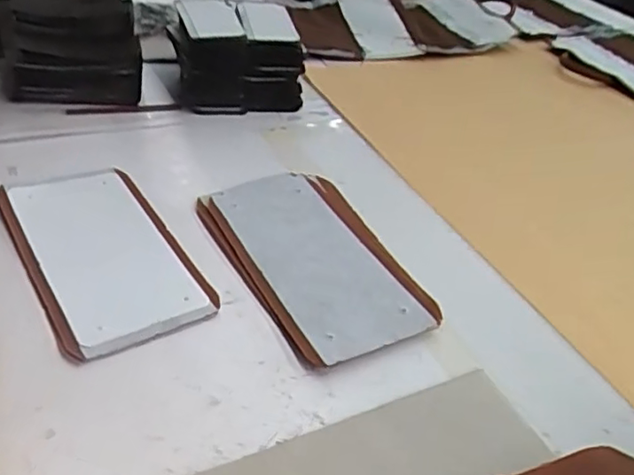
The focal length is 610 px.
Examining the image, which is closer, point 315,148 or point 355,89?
point 315,148

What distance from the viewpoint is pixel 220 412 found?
0.448 m

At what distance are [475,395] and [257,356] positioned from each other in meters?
0.176

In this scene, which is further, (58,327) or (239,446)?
(58,327)

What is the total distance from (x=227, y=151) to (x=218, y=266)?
0.716 feet

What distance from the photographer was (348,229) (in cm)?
61.8

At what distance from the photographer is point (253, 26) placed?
78.2cm

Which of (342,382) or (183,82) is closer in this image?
(342,382)

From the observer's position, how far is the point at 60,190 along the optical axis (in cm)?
62.2

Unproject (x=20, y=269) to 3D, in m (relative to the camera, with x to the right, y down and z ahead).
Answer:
(-0.257, 0.028, 0.536)

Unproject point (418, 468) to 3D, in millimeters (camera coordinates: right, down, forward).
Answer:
(70, 159, 416)

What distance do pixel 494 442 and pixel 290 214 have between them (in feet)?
0.986

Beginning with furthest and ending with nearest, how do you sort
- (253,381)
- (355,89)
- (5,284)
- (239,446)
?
(355,89) > (5,284) > (253,381) > (239,446)

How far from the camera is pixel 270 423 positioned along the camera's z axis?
445 mm

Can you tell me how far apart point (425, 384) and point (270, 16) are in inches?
20.65

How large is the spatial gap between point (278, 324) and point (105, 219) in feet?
0.699

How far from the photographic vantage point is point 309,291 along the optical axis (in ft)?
1.778

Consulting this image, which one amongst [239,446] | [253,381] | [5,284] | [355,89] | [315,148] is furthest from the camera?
[355,89]

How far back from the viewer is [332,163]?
28.68 inches

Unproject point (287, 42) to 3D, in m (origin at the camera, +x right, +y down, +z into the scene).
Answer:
(-0.037, -0.247, 0.771)

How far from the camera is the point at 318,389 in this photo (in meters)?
0.471

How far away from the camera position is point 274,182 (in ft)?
2.205

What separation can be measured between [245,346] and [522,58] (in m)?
0.810
